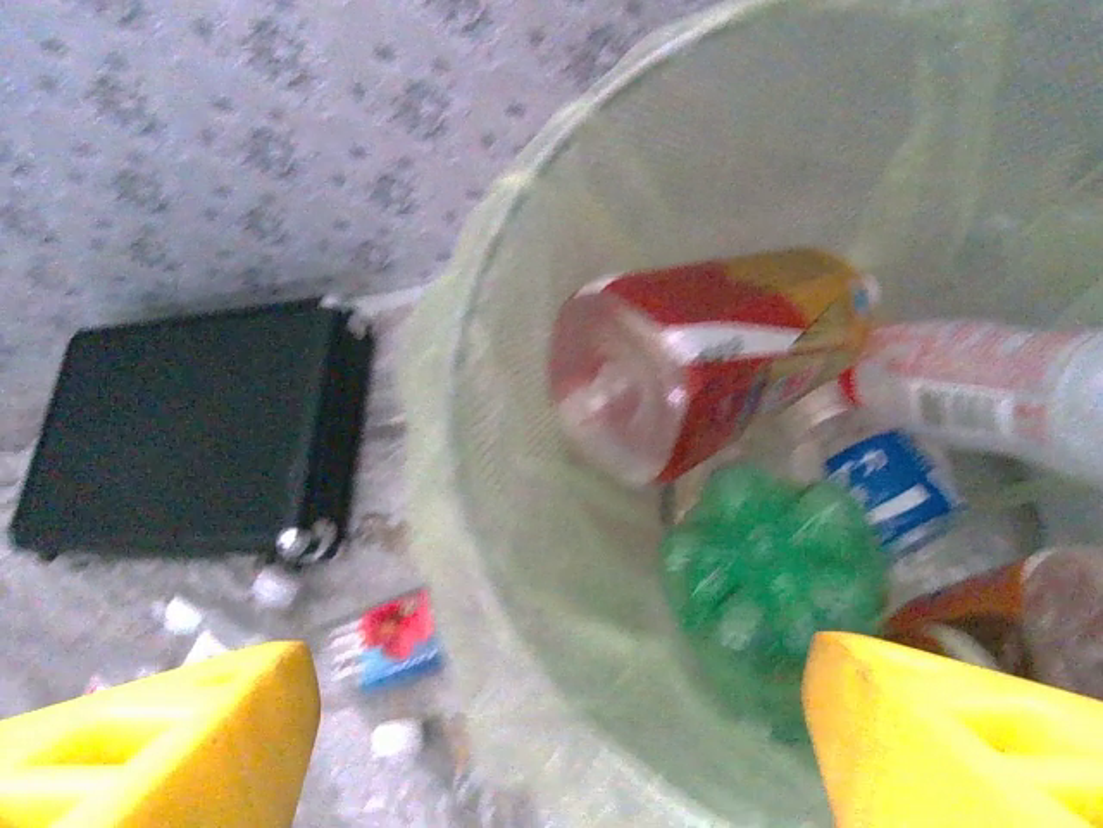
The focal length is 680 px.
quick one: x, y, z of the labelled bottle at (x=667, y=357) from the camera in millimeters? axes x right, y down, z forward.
(37, -18, 217)
